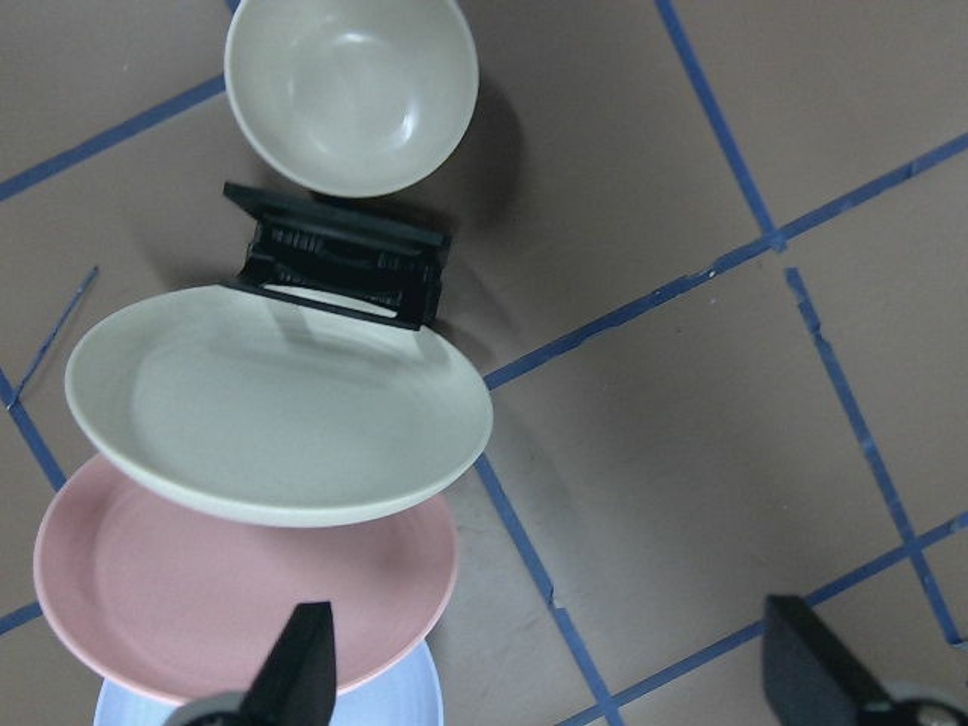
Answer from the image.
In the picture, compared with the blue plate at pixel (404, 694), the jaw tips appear higher.
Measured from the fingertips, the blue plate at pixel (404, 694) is 33.0 cm away.
